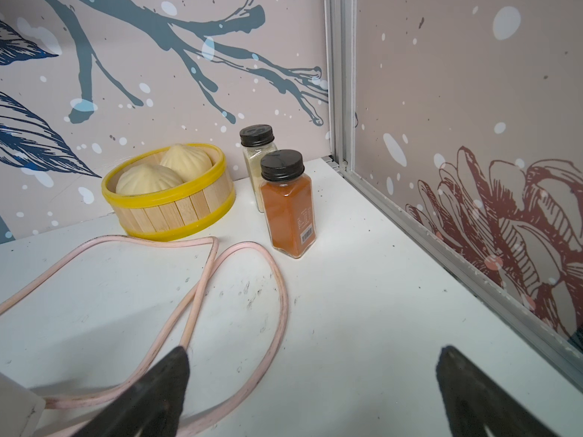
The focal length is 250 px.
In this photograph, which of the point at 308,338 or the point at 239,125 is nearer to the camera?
the point at 308,338

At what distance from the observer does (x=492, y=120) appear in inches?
9.35

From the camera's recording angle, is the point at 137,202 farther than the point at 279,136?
No

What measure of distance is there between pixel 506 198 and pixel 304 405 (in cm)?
26.8

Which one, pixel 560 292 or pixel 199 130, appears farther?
pixel 199 130

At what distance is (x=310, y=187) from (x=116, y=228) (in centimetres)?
30.6

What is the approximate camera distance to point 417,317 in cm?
21.7

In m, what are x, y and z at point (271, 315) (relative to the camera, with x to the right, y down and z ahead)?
(-0.018, 0.085, 0.240)

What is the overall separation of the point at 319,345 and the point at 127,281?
0.23 metres

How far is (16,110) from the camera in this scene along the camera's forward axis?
15.14 inches

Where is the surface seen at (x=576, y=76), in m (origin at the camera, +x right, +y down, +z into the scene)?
(0.217, -0.100, 0.171)

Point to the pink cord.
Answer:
(200, 288)

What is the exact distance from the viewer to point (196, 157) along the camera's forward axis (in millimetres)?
393

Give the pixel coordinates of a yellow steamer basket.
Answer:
[172,215]

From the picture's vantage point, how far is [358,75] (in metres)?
0.43

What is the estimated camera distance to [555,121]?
190 mm

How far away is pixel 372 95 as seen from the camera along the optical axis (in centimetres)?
40.6

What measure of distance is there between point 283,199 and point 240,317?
0.367ft

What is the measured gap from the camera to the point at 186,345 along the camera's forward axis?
0.23 m
